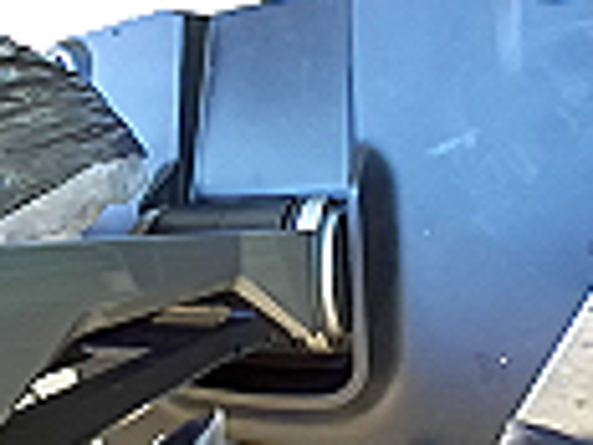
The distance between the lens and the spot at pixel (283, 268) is 30.4cm.
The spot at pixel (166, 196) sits 49.6cm from the camera.
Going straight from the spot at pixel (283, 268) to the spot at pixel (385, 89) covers 21.4cm.
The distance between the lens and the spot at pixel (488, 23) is 40.0cm.
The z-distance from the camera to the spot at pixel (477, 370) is 36.3cm.
